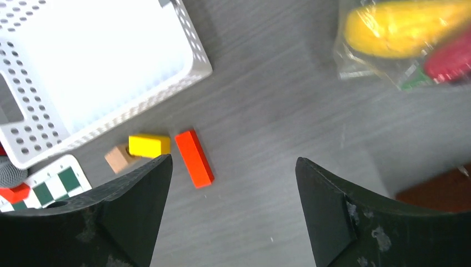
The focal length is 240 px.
Query: Which way would you flick the red block seen at x=194, y=159, left or right from the camera's view, to shrink its gap to the tan block seen at x=118, y=159?
Result: Left
Query: Which way does the tan block seen at x=118, y=159 slide in the picture if it's pulled away from the red block seen at x=194, y=159, left or right?
Result: Left
Query: Would a gripper entering from the left border of the photo reach the zip-top bag seen at x=400, y=39 sooner than one entering from the right border?
Result: No
Query: To tow the zip-top bag seen at x=400, y=39 closer to the centre of the photo, which side of it should the rope be tied to, right or left?
Result: Left
